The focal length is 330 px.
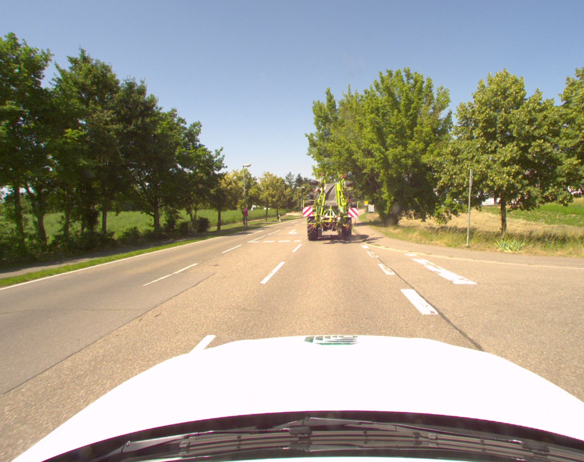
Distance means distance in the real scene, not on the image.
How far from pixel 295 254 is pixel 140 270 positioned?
4733 millimetres

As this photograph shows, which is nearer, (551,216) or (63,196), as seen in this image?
(63,196)

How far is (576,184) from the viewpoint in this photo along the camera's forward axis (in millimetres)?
13479

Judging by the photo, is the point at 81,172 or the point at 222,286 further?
the point at 81,172

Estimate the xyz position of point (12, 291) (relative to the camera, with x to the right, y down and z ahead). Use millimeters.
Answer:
(-5729, 1212, 7587)

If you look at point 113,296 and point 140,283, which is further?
point 140,283

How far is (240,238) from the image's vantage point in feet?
64.6

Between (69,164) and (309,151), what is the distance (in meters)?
20.2

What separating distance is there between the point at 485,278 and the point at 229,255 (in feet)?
27.4

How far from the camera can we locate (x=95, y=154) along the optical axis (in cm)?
1735

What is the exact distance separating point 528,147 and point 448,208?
30.1 feet

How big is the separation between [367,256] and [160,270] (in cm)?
598

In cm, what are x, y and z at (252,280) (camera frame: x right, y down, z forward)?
(-83, 106, 744)

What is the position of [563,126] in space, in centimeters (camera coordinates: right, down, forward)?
(1347, -507, 1462)

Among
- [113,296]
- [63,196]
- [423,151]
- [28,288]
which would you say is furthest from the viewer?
[423,151]

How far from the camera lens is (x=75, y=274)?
9.39m

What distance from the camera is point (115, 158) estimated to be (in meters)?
19.5

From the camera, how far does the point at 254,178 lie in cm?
5077

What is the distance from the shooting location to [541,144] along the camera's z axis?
13.7 meters

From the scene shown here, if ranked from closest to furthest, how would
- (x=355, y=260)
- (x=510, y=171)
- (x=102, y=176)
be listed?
(x=355, y=260), (x=510, y=171), (x=102, y=176)

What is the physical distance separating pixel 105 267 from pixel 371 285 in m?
7.99

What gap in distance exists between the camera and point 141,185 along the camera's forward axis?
26739 mm

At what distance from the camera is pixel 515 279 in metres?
6.79
